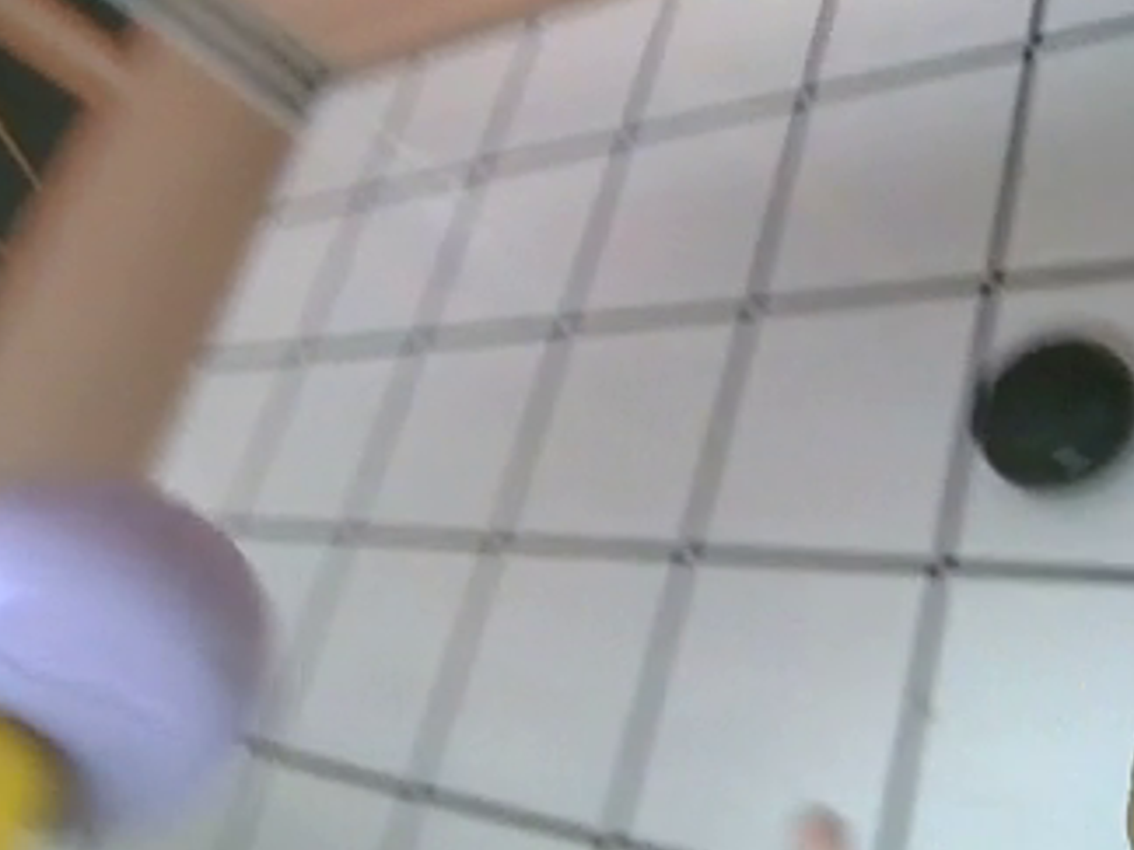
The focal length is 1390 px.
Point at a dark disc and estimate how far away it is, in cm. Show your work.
Pixel: (1058, 407)
Endpoints: (991, 469), (1128, 355)
Size in pixels = √((1128 - 991)² + (469 - 355)²) = 178 px
Actual size ≈ 5.1 cm
Depth = focal length · actual size / size in pixels = 1390 · 5.1 / 178 = 39.8 cm
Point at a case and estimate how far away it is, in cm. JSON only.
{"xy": [57, 645], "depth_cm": 15.8}
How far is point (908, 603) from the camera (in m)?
0.422
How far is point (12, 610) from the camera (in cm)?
15.7
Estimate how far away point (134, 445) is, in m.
0.848
